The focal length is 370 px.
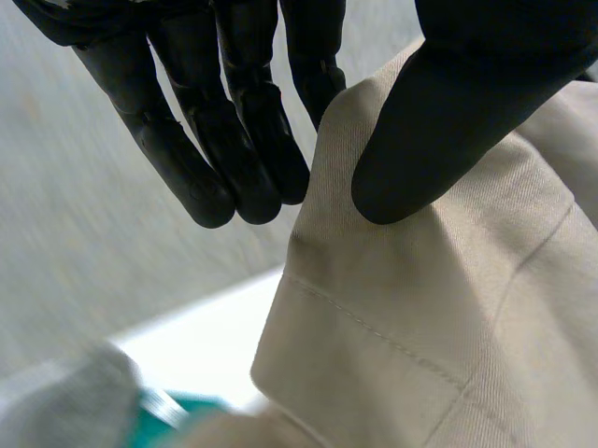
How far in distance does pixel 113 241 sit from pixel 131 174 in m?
0.120

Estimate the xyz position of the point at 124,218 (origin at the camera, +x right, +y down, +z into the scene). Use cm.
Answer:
(-30.1, -1.4, 62.8)

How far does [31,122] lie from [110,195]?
0.152 metres

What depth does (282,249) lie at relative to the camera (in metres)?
0.755

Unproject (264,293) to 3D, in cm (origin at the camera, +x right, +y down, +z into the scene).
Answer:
(-6.4, 12.2, 67.5)

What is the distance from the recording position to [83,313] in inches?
24.88

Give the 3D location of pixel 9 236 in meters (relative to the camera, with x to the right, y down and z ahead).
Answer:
(-0.455, 0.015, 0.571)

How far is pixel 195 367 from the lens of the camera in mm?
517

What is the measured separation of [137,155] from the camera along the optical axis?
0.616 meters

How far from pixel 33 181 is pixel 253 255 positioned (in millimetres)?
386

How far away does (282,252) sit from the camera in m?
0.757

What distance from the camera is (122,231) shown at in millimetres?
630

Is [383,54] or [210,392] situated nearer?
[210,392]

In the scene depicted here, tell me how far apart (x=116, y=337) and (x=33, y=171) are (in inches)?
12.35

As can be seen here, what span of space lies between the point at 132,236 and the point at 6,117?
250 mm

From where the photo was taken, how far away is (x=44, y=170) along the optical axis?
571 mm

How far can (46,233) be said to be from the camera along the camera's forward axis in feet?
1.928

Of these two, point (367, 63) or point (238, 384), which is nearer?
point (238, 384)

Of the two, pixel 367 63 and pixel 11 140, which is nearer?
pixel 11 140

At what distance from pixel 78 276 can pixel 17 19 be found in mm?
396

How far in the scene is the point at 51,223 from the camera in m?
0.588
